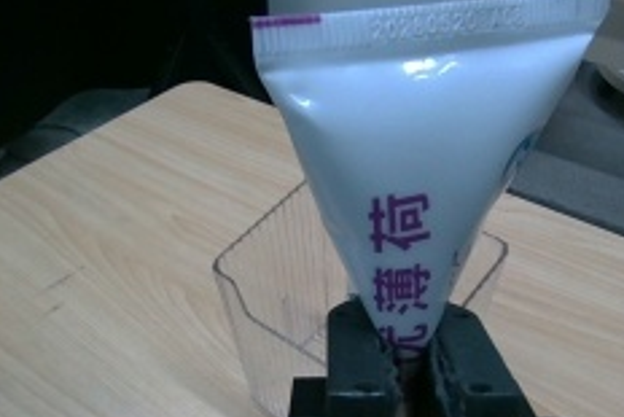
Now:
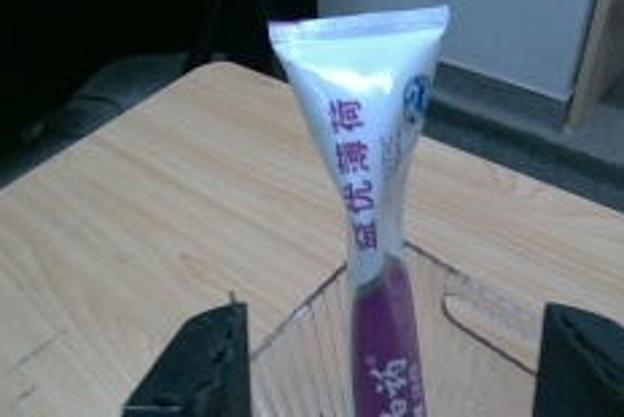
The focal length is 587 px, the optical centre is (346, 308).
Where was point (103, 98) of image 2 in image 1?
[63, 127]
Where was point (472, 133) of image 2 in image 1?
hidden
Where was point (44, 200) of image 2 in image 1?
[57, 178]
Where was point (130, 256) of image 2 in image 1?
[132, 217]
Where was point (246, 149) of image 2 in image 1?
[221, 145]
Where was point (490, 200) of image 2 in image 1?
hidden
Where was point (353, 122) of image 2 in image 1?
moved
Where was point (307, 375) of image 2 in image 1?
[279, 254]
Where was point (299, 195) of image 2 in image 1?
[265, 177]
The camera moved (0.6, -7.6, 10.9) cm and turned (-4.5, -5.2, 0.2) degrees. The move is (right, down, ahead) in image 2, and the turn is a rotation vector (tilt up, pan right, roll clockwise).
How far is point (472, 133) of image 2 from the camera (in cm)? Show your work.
Match in image 1: hidden, so can't triangulate
Depth by eye ≈ 137.9 cm
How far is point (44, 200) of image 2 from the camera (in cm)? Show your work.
Match in image 1: (57, 178)
Lens distortion: small
Without the rotation = (57, 178) rotated by (4.5, 5.2, -0.2) degrees = (115, 136)
Shift in x = 115 - 44 = 71 px
Pixels from centre = 115 - 346 = -231 px
Depth = (focal length · move right - pixels from centre · move ahead) / shift = (587 · 0.6 - (-231) · 10.9) / 71 = (352.2 - (-2517.9)) / 71 = 2870.1 / 71 = 40.4 cm
